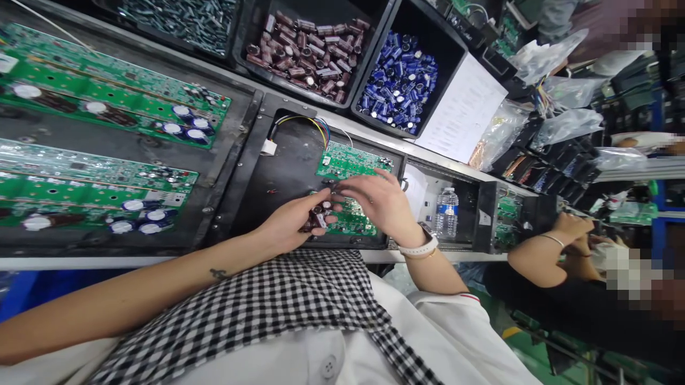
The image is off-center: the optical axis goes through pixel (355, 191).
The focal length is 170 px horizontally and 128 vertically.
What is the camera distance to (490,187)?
0.530 meters

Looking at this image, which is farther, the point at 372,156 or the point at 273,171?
the point at 372,156

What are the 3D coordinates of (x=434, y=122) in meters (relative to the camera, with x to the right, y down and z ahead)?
(0.219, -0.254, 0.466)

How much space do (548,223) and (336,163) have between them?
2.665 ft

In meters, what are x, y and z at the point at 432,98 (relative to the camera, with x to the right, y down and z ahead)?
(0.168, -0.270, 0.368)

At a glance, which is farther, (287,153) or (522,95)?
(522,95)

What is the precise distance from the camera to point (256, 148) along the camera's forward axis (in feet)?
0.759

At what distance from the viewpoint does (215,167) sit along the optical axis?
203mm

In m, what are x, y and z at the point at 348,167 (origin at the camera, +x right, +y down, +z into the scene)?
(-0.014, -0.064, 0.338)

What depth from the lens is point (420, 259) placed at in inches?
10.02

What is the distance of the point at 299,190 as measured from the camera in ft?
0.980

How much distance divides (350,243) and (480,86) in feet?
2.093

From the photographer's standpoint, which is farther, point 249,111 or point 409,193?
point 409,193

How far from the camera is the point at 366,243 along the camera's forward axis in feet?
1.127

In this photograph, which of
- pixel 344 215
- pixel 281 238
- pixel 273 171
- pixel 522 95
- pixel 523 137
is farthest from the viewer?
pixel 523 137

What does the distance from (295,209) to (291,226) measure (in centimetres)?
2.7

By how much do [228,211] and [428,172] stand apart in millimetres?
587

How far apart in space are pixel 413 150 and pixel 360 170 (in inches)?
6.49

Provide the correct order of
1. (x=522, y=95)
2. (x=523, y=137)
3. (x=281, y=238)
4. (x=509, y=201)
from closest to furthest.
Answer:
(x=281, y=238) → (x=522, y=95) → (x=523, y=137) → (x=509, y=201)

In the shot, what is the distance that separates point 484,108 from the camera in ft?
1.618

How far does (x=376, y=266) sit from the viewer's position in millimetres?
581

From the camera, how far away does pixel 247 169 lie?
8.88 inches

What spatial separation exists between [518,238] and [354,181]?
0.786 m
